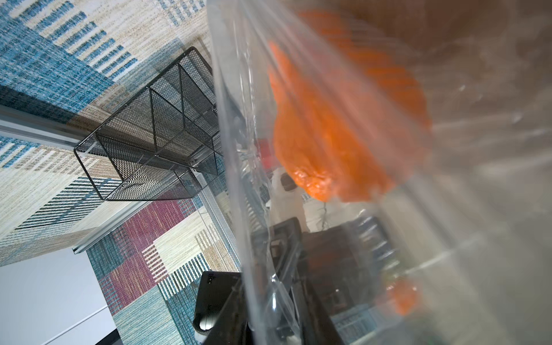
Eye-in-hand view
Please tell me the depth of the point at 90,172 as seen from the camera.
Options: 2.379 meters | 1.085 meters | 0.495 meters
0.495 meters
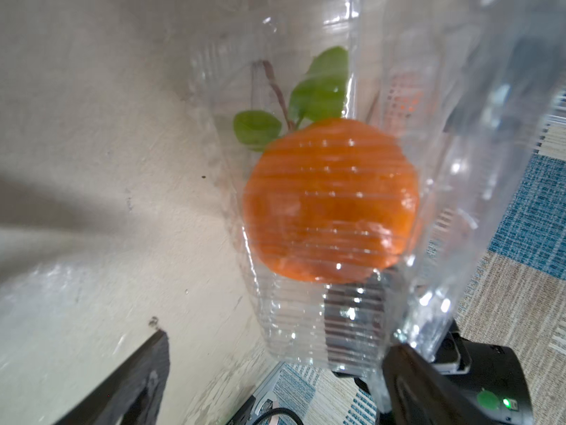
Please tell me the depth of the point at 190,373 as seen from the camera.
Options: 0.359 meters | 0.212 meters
0.212 meters
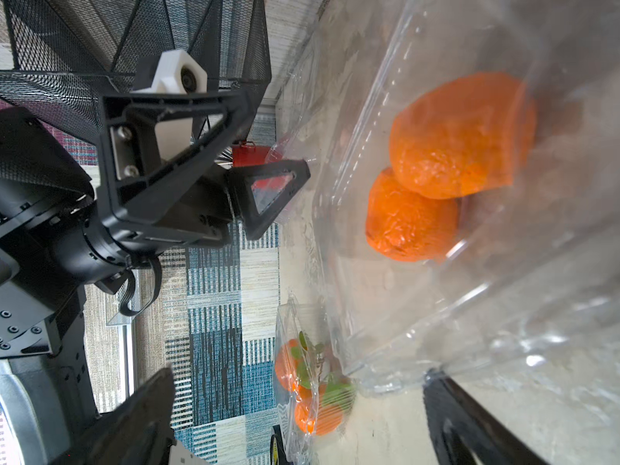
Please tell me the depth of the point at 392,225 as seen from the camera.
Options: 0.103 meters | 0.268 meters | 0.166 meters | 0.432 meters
0.166 meters
